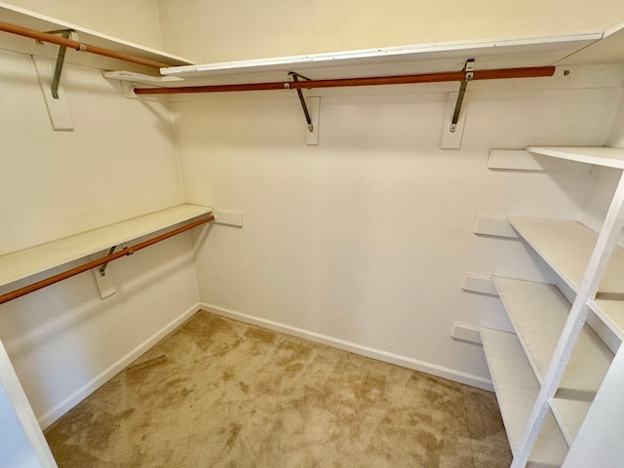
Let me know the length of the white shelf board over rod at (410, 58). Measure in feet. 6.4 feet
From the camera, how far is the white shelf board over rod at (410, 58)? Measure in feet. 4.9 feet
